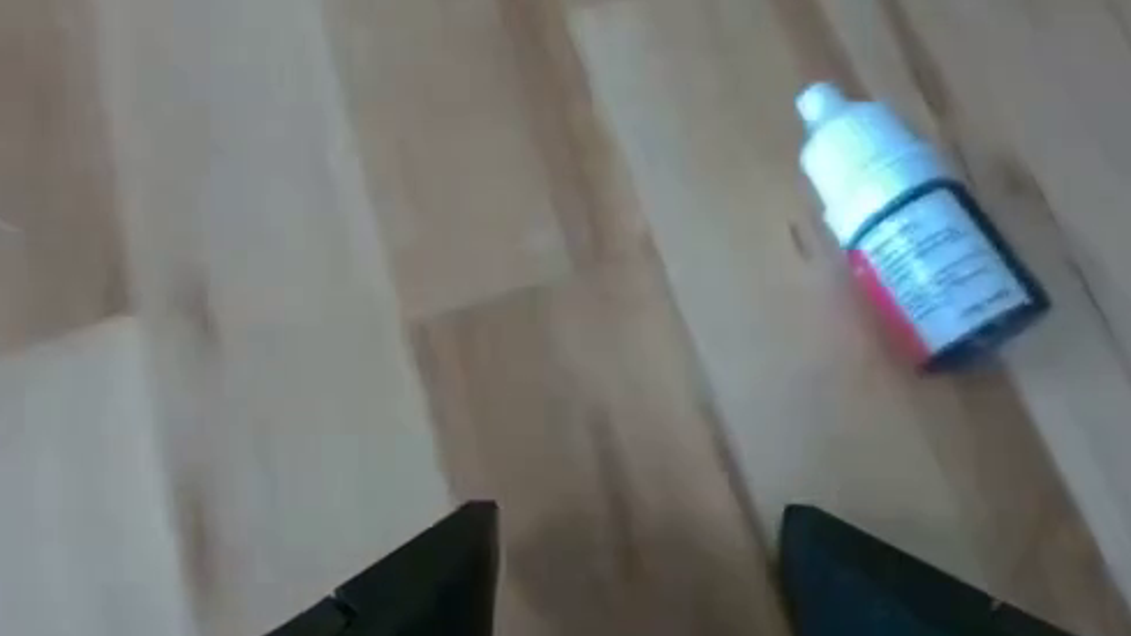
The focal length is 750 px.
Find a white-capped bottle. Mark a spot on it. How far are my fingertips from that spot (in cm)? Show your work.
Where the fingertips would meet: pixel (654, 545), depth ≈ 11.0 cm
White-capped bottle: pixel (954, 292), depth ≈ 10.1 cm
Forward = object depth - fingertip depth = 10.1 - 11.0 = -0.9 cm
Right of the fingertips ≈ 4.0 cm
Down from the fingertips ≈ -3.6 cm
Total distance = √(forward² + right² + down²) = √((-0.9)² + 4.0² + (-3.6)²) = 5.5 cm
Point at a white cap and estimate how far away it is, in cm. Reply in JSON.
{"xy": [866, 160], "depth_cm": 10.9}
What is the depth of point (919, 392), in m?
0.116
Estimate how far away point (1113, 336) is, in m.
0.116
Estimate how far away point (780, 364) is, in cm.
11.9
